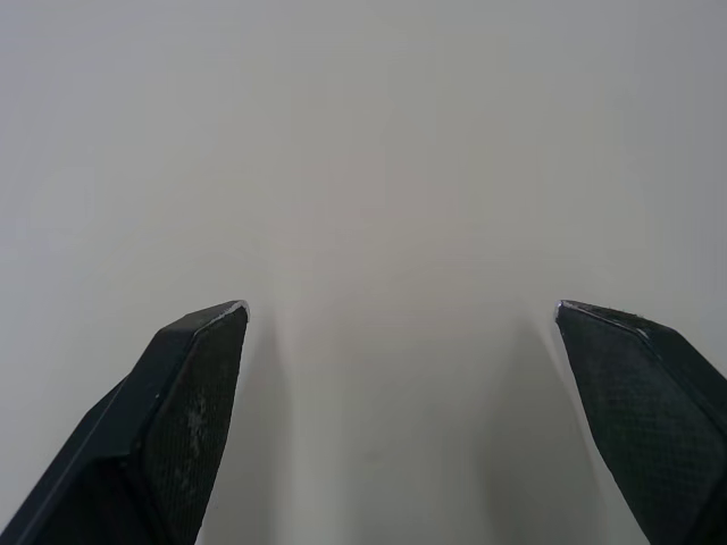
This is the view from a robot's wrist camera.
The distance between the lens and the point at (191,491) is 67 millimetres.
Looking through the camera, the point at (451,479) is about 99 millimetres away.
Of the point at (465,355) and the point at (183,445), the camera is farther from the point at (465,355).
